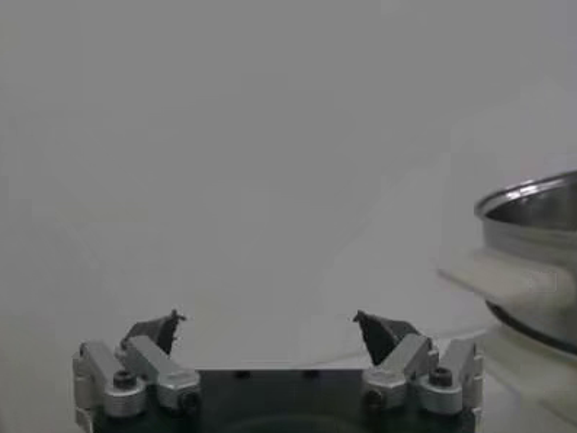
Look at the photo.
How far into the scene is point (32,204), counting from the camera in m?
0.593 m
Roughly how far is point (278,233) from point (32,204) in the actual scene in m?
0.324 m
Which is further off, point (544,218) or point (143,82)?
point (143,82)
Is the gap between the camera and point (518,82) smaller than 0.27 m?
no
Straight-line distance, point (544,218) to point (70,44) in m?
0.554 m
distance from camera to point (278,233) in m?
0.641 m
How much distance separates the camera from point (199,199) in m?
0.620 m
